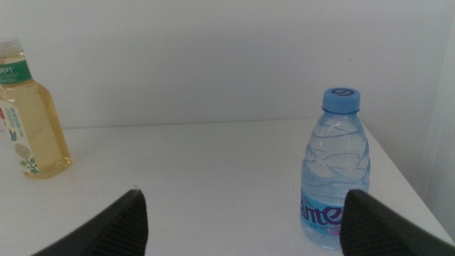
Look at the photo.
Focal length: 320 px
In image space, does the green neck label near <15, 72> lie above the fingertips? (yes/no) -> yes
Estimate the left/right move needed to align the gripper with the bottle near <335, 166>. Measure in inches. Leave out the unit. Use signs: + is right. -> +3.5
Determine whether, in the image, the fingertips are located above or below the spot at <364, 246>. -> above
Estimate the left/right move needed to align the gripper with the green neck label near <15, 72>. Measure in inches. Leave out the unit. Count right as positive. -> -11.6
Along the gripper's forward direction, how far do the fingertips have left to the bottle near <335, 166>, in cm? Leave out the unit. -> 15.9
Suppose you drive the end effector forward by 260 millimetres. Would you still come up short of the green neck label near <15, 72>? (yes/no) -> yes
